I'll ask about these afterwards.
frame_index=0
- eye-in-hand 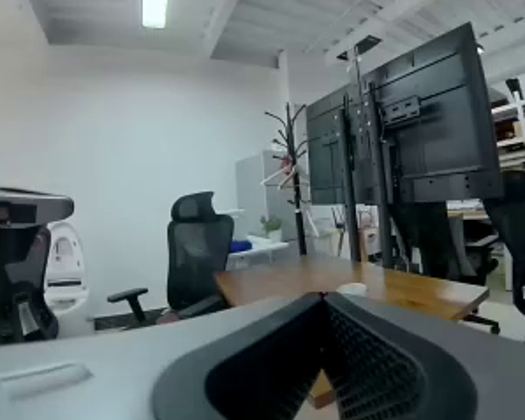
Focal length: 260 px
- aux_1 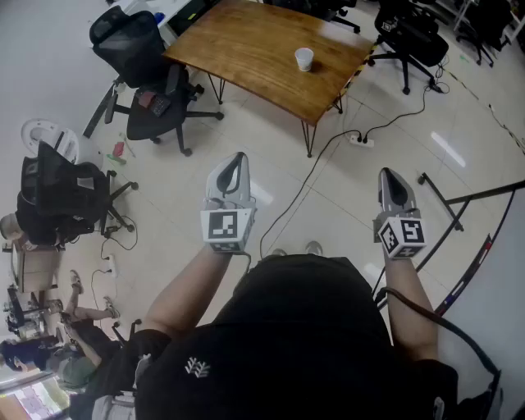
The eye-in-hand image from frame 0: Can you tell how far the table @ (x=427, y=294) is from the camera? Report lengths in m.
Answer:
Depth: 0.65 m.
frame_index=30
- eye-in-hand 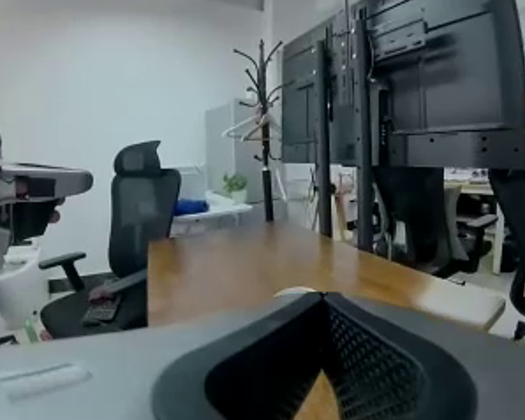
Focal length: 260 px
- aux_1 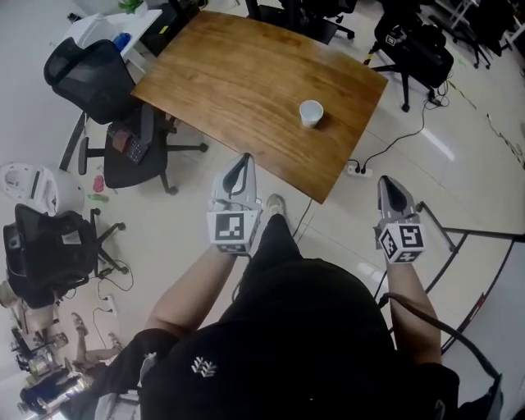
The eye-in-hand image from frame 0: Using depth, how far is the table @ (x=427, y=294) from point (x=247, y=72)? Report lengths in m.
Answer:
About 3.02 m.
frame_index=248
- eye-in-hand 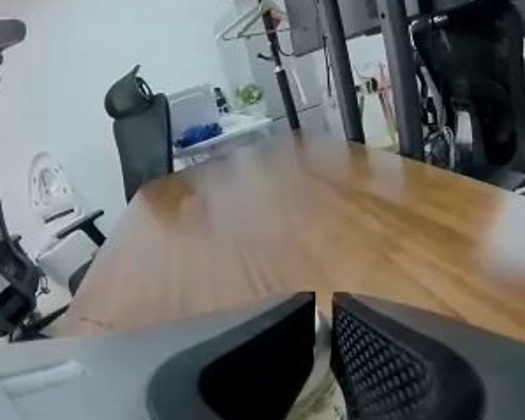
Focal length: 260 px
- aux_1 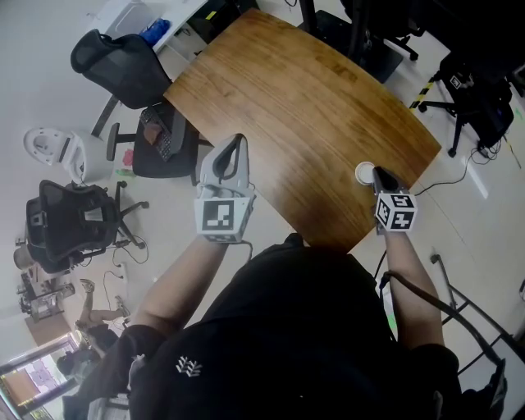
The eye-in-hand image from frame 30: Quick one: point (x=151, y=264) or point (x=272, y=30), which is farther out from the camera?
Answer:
Point (x=272, y=30) is deeper.
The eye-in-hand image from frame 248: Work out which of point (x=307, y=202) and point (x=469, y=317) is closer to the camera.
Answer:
Point (x=469, y=317) is the nearer one.
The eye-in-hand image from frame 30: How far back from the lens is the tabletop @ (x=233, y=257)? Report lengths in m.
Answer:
Somewhere near 0.84 m.
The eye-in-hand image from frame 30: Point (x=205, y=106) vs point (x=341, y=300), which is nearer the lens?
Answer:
The closer one is point (x=341, y=300).
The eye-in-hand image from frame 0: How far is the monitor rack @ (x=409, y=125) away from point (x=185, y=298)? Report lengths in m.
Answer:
I'd say 1.38 m.
